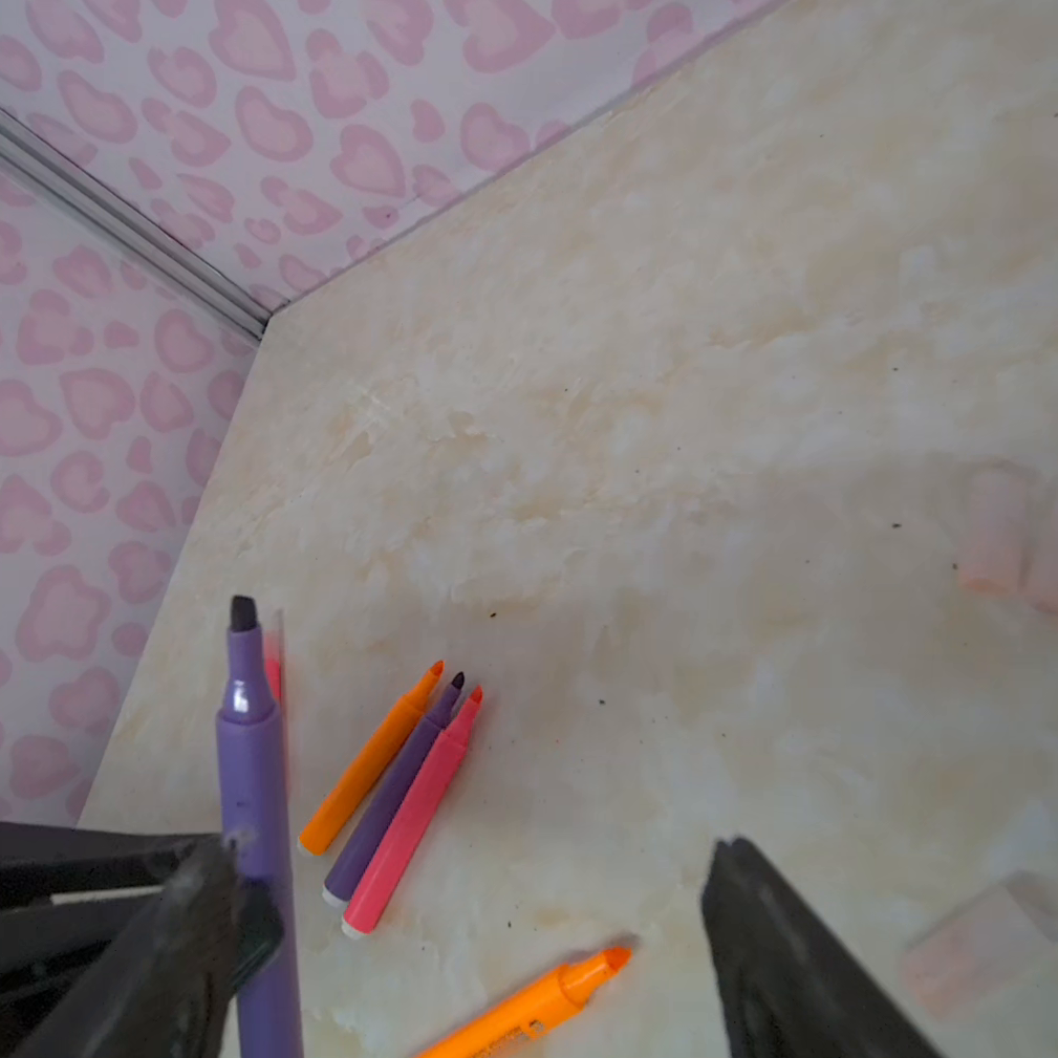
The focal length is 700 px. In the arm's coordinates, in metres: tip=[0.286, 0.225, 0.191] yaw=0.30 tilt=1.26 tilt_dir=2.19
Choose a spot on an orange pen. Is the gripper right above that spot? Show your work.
Orange pen: pixel (405, 716)
Where the gripper would land: (906, 977)
Gap right in the picture ~ -0.199 m
Gap up in the picture ~ 0.118 m
Picture right, in the arm's axes = (cos(yaw), sin(yaw)) = (cos(0.30), sin(0.30)) = (0.955, 0.296)
Picture up, in the arm's axes = (-sin(yaw), cos(yaw)) = (-0.296, 0.955)
Move = gap right * picture right + gap up * picture up = -0.199 * (0.955, 0.296) + 0.118 * (-0.296, 0.955) = (-0.225, 0.054) m
New position = tip + move = (0.286, 0.225) + (-0.225, 0.054) = (0.061, 0.279) m
Length of the move = sqrt((-0.225)**2 + 0.054**2) = 0.231 m
Lined up (within 0.02 m)? 0.231 >= 0.02, so no
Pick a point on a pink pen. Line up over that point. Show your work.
Pink pen: pixel (419, 807)
Where the gripper would land: (906, 977)
Gap right in the picture ~ -0.186 m
Gap up in the picture ~ 0.073 m
Picture right, in the arm's axes = (cos(yaw), sin(yaw)) = (cos(0.30), sin(0.30)) = (0.955, 0.296)
Picture up, in the arm's axes = (-sin(yaw), cos(yaw)) = (-0.296, 0.955)
Move = gap right * picture right + gap up * picture up = -0.186 * (0.955, 0.296) + 0.073 * (-0.296, 0.955) = (-0.199, 0.015) m
New position = tip + move = (0.286, 0.225) + (-0.199, 0.015) = (0.087, 0.240) m
Length of the move = sqrt((-0.199)**2 + 0.015**2) = 0.200 m
Lined up to begin with (within 0.02 m)? 0.200 >= 0.02, so no
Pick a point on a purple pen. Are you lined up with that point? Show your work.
Purple pen: pixel (363, 842)
Where the gripper would land: (906, 977)
Gap right in the picture ~ -0.223 m
Gap up in the picture ~ 0.064 m
Picture right, in the arm's axes = (cos(yaw), sin(yaw)) = (cos(0.30), sin(0.30)) = (0.955, 0.296)
Picture up, in the arm's axes = (-sin(yaw), cos(yaw)) = (-0.296, 0.955)
Move = gap right * picture right + gap up * picture up = -0.223 * (0.955, 0.296) + 0.064 * (-0.296, 0.955) = (-0.232, -0.005) m
New position = tip + move = (0.286, 0.225) + (-0.232, -0.005) = (0.054, 0.220) m
Length of the move = sqrt((-0.232)**2 + (-0.005)**2) = 0.232 m
Lined up (within 0.02 m)? 0.232 >= 0.02, so no
